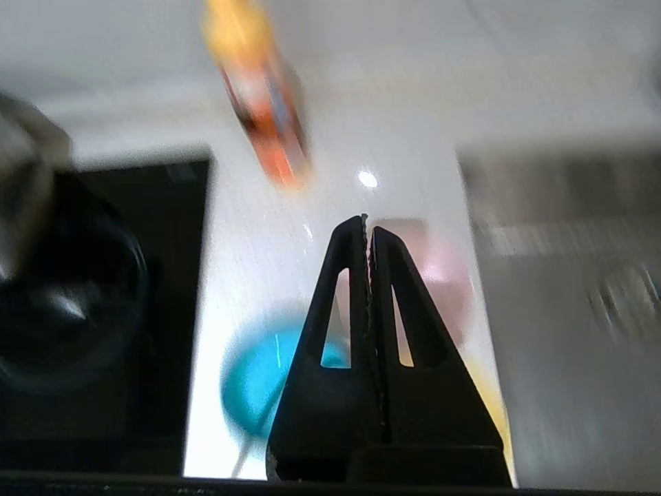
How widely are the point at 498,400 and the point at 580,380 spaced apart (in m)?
0.073

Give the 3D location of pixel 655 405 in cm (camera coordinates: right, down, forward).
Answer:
(26.9, 13.1, 37.4)

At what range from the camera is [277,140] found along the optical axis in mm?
448

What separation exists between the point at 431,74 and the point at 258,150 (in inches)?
9.17

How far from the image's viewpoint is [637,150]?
1.584 ft

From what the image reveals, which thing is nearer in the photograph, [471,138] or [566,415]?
[566,415]

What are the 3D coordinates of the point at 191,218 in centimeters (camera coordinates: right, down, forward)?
(-15.4, -3.3, 49.5)

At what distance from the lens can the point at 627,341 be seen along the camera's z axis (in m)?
0.399

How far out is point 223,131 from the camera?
1.780ft

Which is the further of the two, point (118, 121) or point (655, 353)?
point (118, 121)

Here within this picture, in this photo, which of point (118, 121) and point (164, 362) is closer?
point (164, 362)

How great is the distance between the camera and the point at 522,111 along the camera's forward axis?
0.515m

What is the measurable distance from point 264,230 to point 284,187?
5.6 cm

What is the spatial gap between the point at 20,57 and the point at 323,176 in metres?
0.357

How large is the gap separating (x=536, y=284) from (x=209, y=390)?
0.323 meters

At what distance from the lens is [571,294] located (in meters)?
0.422

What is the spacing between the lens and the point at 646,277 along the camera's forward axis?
423 millimetres

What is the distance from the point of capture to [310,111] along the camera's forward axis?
54.4 cm

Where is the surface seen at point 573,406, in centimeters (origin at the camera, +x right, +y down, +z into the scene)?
(20.5, 13.3, 37.9)

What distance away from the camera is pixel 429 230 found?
1.516ft

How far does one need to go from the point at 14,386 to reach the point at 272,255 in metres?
0.280
